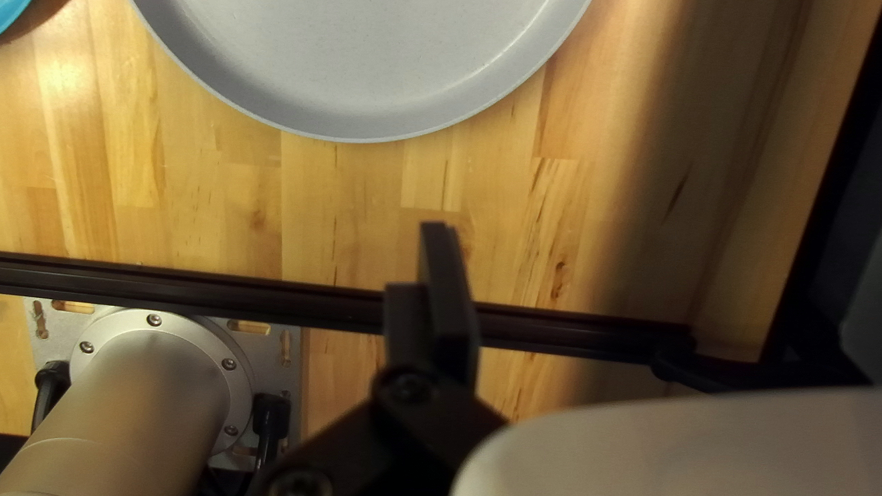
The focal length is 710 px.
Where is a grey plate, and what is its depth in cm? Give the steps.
Position in the image: (361, 17)
Edges: (147, 22), (575, 22)
Apparent size = 575 − 147 = 428 px
True size ≈ 21.3 cm
Depth = focal length × true size ÷ apparent size = 710 × 21.3 ÷ 428 = 35.3 cm
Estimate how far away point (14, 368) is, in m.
0.505
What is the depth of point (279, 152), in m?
0.409
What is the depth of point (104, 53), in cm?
39.5
